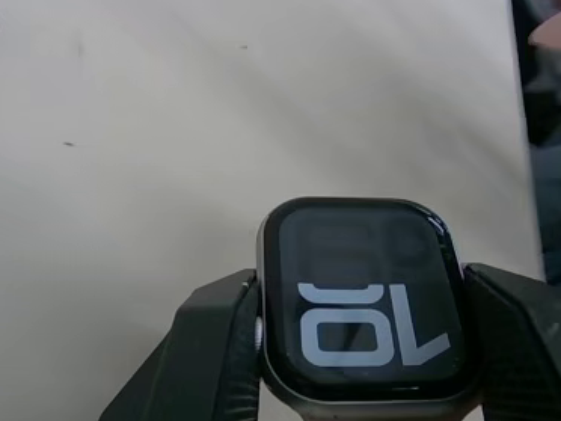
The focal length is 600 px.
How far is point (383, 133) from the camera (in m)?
0.247
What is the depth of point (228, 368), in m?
0.071
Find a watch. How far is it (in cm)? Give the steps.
Position in the image: (371, 350)
Opposite edges: (277, 395), (475, 389)
Size in the image = √((475 − 277)² + (395 − 389)²) = 198 px
Real size ≈ 2.9 cm
Distance from the camera = focal length × real size / size in the image = 600 × 2.9 / 198 = 8.8 cm
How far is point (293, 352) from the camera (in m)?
0.090
